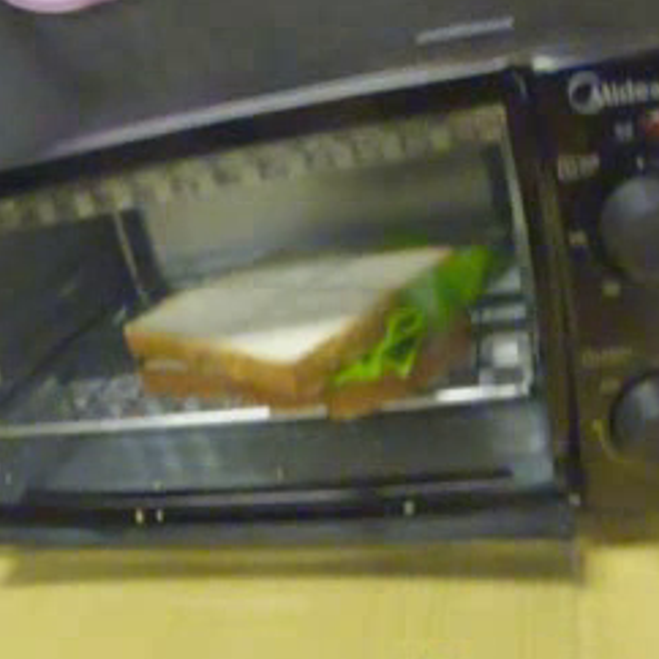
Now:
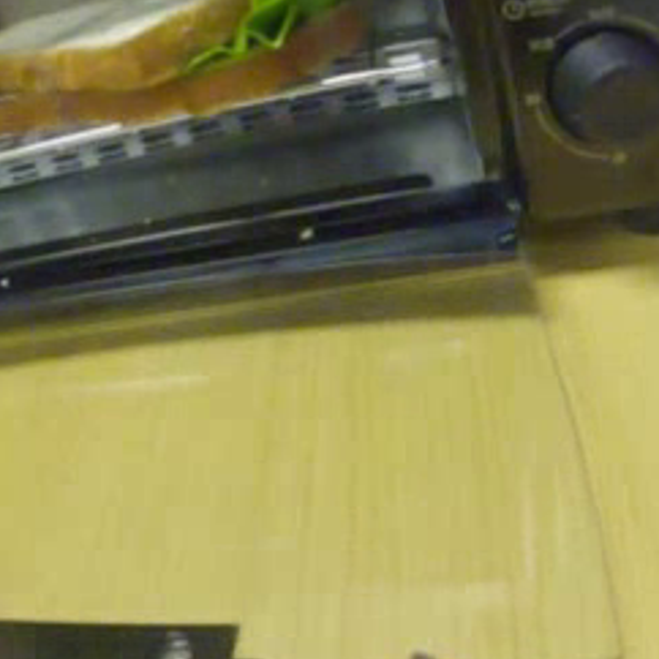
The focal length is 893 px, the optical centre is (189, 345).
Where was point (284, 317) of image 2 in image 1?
[381, 566]
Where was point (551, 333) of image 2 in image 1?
[589, 598]
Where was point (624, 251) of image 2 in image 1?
out of view
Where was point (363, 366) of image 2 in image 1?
[438, 616]
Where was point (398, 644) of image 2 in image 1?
out of view
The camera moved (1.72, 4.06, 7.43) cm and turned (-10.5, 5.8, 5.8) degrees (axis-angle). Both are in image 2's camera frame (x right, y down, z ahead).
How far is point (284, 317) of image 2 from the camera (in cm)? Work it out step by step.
Same point in image 1: (381, 566)
Lens distortion: too large to triangulate
Estimated depth ≈ 28.3 cm
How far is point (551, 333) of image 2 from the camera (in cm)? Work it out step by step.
Same point in image 1: (589, 598)
Lens distortion: too large to triangulate
Estimated depth ≈ 24.3 cm
